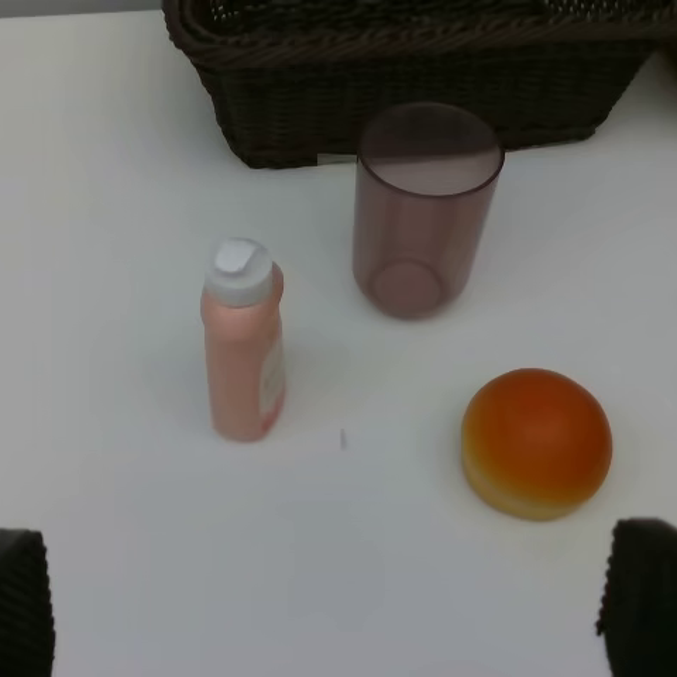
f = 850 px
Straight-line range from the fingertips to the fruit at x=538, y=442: 264 mm.
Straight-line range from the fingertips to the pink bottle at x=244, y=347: 232 mm.
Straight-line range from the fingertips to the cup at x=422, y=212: 282 mm.
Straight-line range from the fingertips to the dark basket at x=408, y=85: 404 mm.
